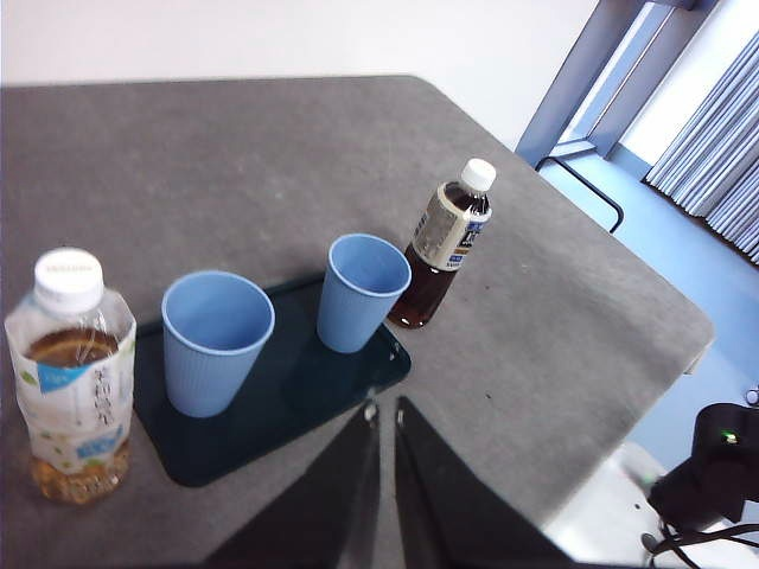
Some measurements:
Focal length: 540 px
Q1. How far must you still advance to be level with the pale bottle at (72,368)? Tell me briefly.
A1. 159 millimetres.

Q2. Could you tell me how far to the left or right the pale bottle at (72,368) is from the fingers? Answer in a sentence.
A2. My estimate is 175 millimetres to the left.

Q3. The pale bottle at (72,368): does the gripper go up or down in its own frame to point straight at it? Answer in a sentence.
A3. The gripper should go down.

